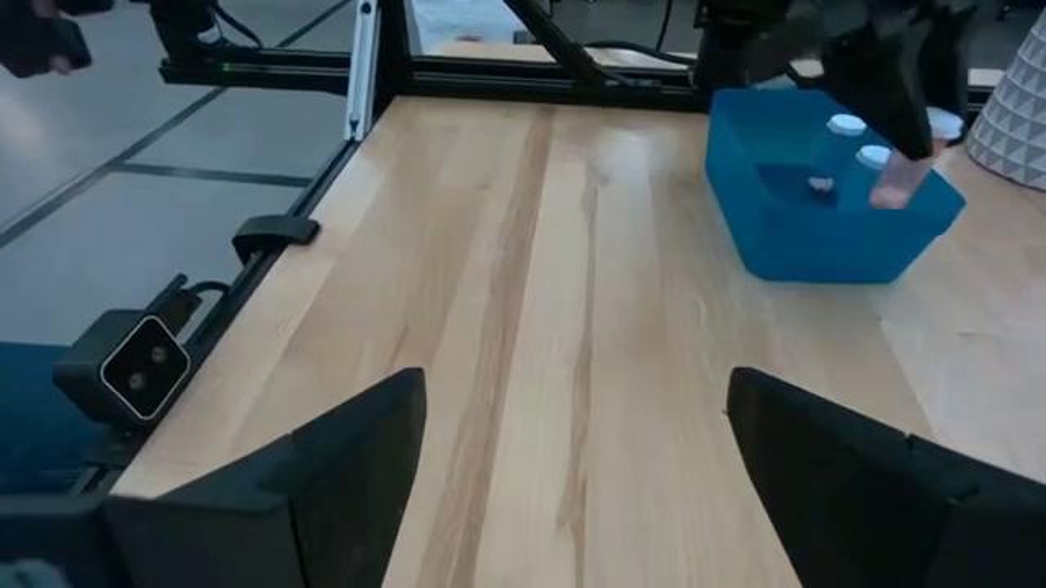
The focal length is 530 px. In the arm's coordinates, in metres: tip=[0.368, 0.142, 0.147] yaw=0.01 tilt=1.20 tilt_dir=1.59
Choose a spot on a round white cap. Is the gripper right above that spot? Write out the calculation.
Round white cap: at (840, 128)
Spot straight below the gripper: below the image
Gap right in the image ≈ 0.234 m
Gap up in the image ≈ 0.329 m
Image right, in the arm's axes = (cos(yaw), sin(yaw)) = (cos(0.01), sin(0.01)) = (1.000, 0.010)
Image up, in the arm's axes = (-sin(yaw), cos(yaw)) = (-0.010, 1.000)
Move = gap right × image right + gap up × image up = 0.234 × (1.000, 0.010) + 0.329 × (-0.010, 1.000) = (0.231, 0.331) m
Target = tip + move = (0.368, 0.142) + (0.231, 0.331) = (0.599, 0.473) m
Length of the move = √(0.231² + 0.331²) = 0.404 m
Lined up (within 0.02 m)? 0.404 ≥ 0.02, so no
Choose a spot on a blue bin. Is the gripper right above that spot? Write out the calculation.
Blue bin: at (808, 242)
Spot straight below the gripper: below the image
Gap right in the image ≈ 0.169 m
Gap up in the image ≈ 0.210 m
Image right, in the arm's axes = (cos(yaw), sin(yaw)) = (cos(0.01), sin(0.01)) = (1.000, 0.010)
Image up, in the arm's axes = (-sin(yaw), cos(yaw)) = (-0.010, 1.000)
Move = gap right × image right + gap up × image up = 0.169 × (1.000, 0.010) + 0.210 × (-0.010, 1.000) = (0.167, 0.212) m
Target = tip + move = (0.368, 0.142) + (0.167, 0.212) = (0.535, 0.354) m
Length of the move = √(0.167² + 0.212²) = 0.270 m
Lined up (within 0.02 m)? 0.270 ≥ 0.02, so no
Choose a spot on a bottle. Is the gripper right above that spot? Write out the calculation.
Bottle: at (906, 172)
Spot straight below the gripper: below the image
Gap right in the image ≈ 0.232 m
Gap up in the image ≈ 0.239 m
Image right, in the arm's axes = (cos(yaw), sin(yaw)) = (cos(0.01), sin(0.01)) = (1.000, 0.010)
Image up, in the arm's axes = (-sin(yaw), cos(yaw)) = (-0.010, 1.000)
Move = gap right × image right + gap up × image up = 0.232 × (1.000, 0.010) + 0.239 × (-0.010, 1.000) = (0.230, 0.241) m
Target = tip + move = (0.368, 0.142) + (0.230, 0.241) = (0.598, 0.383) m
Length of the move = √(0.230² + 0.241²) = 0.333 m
Lined up (within 0.02 m)? 0.333 ≥ 0.02, so no
